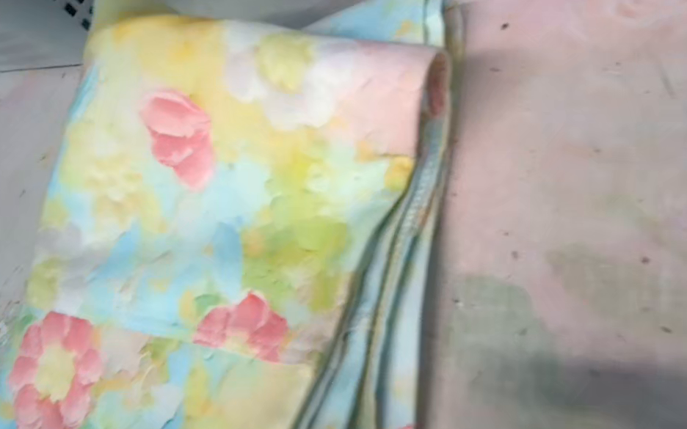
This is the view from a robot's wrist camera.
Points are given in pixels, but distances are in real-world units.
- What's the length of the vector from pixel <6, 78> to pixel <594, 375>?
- 56 centimeters
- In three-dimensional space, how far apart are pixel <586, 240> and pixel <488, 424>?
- 6 centimeters
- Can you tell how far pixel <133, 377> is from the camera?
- 19 centimeters
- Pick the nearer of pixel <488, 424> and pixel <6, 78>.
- Pixel <488, 424>
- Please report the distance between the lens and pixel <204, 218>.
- 19 centimeters
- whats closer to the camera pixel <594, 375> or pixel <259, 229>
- Pixel <594, 375>
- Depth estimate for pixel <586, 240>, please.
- 14 centimeters
